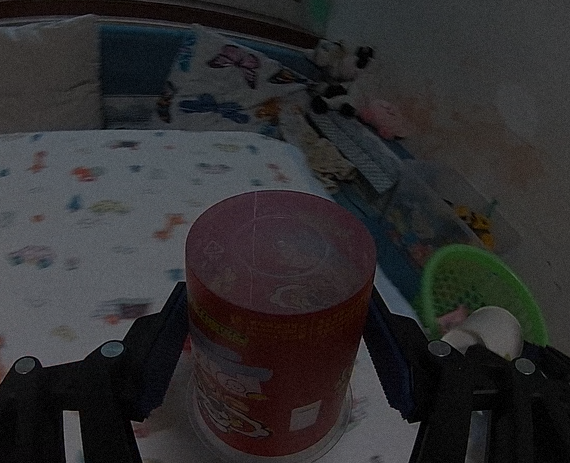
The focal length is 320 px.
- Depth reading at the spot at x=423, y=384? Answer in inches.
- 3 inches
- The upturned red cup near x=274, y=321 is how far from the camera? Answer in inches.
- 3 inches
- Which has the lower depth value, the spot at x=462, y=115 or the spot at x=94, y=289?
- the spot at x=94, y=289
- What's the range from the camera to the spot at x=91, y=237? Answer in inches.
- 12 inches
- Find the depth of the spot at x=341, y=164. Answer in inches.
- 46 inches
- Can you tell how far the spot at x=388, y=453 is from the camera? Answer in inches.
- 9 inches
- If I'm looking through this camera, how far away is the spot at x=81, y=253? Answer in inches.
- 11 inches
